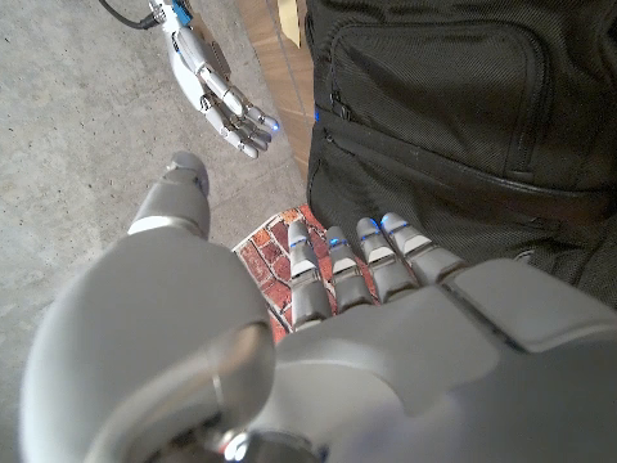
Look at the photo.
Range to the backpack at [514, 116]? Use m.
0.17 m.
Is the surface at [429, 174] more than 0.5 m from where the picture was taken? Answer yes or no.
No.
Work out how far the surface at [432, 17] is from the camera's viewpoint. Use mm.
203 mm.
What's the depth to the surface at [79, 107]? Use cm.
77 cm.
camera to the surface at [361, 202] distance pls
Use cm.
32 cm.
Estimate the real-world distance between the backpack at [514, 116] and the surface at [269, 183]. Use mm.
928 mm.
